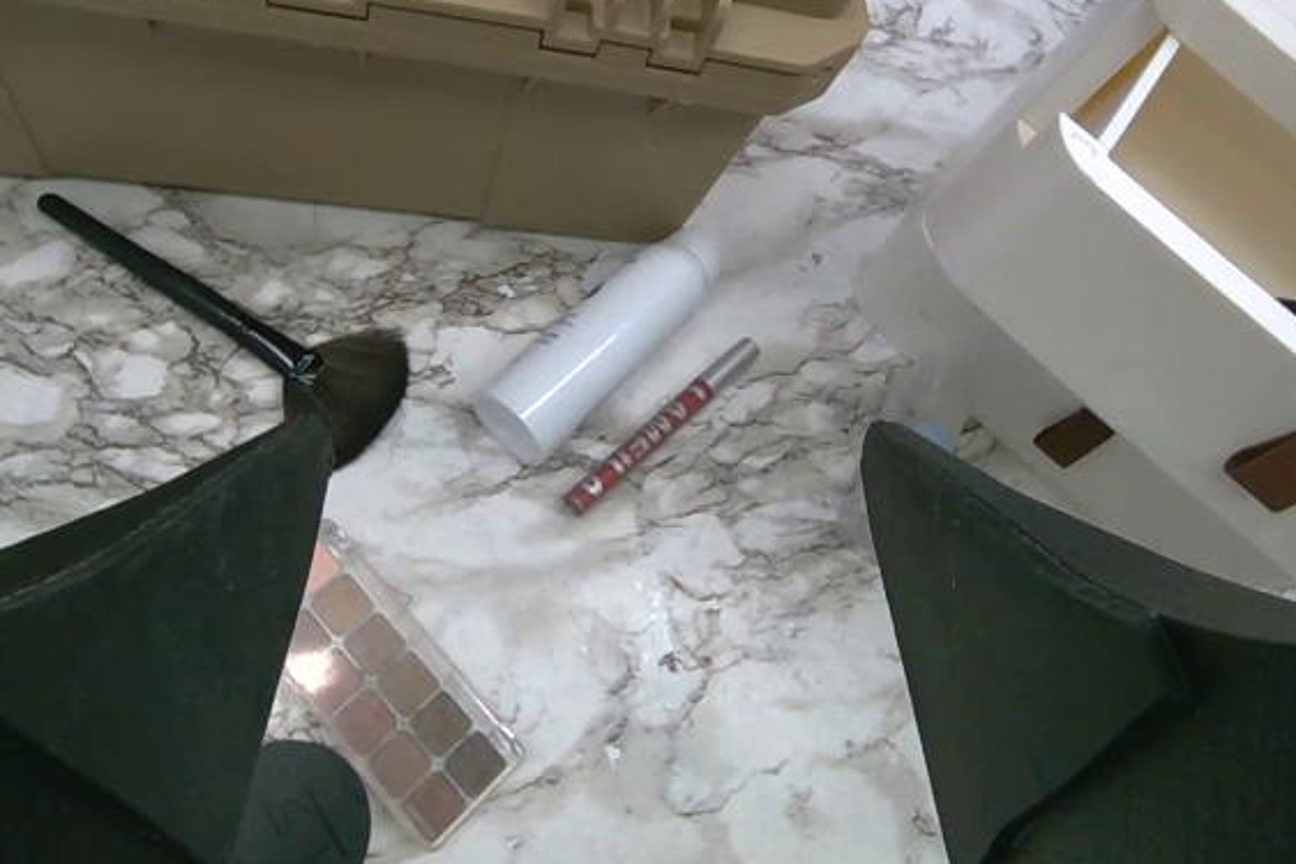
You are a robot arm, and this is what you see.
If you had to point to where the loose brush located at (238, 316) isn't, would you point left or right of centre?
right

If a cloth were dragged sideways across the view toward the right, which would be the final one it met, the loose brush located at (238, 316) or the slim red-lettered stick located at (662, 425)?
the slim red-lettered stick

